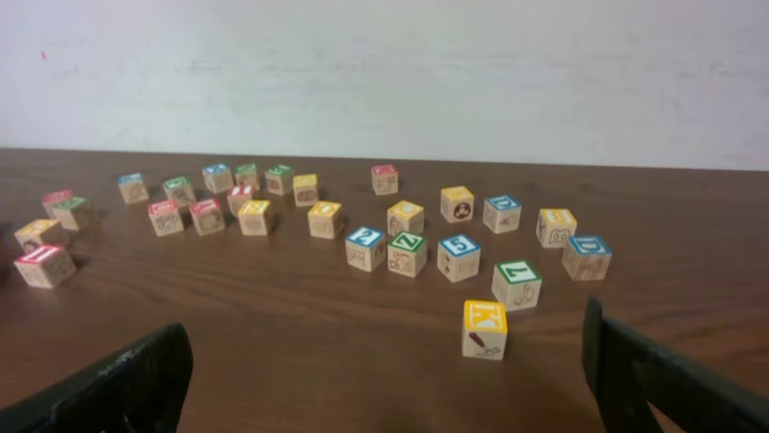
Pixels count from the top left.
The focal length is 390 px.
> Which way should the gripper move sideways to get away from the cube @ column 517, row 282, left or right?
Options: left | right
left
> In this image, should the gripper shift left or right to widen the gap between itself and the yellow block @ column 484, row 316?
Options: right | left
left
